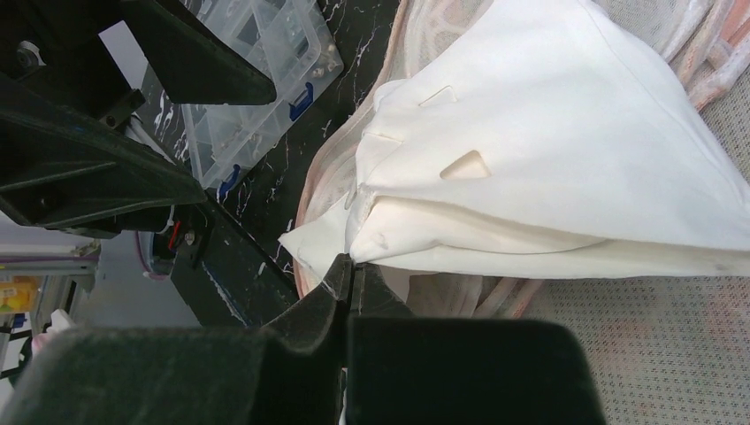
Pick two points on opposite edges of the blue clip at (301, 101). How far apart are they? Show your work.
Real size ≈ 2.9 cm
Endpoints: (290, 117), (312, 88)
Size in pixels = √((312 − 290)² + (117 − 88)²) = 36 px
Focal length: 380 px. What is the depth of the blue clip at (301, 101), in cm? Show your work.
Distance = focal length × real size / size in pixels = 380 × 2.9 / 36 = 30.6 cm
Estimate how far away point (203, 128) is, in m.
0.407
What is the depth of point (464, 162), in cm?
14.5
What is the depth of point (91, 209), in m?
0.174
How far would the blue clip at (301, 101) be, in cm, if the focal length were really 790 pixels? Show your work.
Distance = focal length × real size / size in pixels = 790 × 2.9 / 36 = 63.6 cm
